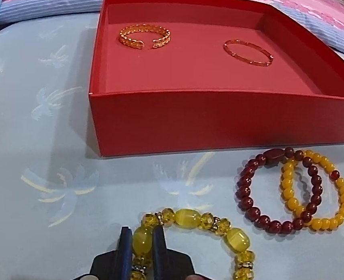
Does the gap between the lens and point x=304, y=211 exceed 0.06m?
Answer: yep
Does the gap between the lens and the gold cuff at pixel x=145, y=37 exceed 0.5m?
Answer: nope
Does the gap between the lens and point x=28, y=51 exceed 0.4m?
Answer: nope
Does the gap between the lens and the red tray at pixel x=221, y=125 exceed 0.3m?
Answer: nope
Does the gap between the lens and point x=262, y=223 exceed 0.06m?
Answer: yep
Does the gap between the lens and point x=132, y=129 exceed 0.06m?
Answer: yep
